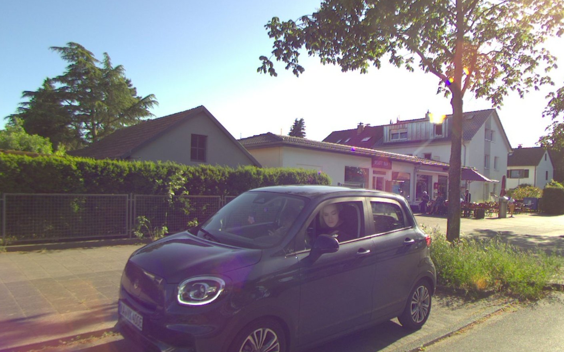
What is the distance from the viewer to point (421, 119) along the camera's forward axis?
41873mm

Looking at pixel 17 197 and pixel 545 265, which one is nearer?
pixel 545 265

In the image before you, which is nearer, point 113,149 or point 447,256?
point 447,256

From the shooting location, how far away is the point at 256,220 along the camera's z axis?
4.69 m

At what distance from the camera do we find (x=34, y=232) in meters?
8.15

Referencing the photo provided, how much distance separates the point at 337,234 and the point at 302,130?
71734mm

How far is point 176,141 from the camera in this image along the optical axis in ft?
50.1

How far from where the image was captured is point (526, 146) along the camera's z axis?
6212 centimetres

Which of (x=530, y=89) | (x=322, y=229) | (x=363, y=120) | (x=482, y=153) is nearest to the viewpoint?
(x=322, y=229)

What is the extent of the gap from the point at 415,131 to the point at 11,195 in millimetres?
39919

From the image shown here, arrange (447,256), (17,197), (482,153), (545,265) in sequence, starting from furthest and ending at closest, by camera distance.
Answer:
(482,153) → (17,197) → (545,265) → (447,256)

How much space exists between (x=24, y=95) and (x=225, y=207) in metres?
46.4

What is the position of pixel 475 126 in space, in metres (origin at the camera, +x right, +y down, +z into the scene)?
(18.65, -4.58, 38.62)

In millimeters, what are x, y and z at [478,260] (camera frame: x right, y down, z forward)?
(3367, 1391, 6784)

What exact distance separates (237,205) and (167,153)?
11247mm

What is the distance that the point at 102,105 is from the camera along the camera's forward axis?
127 ft

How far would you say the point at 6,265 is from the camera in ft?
20.2

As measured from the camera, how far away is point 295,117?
7619 centimetres

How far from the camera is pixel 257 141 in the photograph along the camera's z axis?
19717mm

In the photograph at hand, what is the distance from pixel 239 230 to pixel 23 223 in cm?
576

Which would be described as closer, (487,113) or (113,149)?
(113,149)

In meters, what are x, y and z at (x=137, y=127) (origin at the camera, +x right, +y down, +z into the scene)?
(-6.82, -2.17, 18.82)

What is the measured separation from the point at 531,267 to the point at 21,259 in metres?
8.77
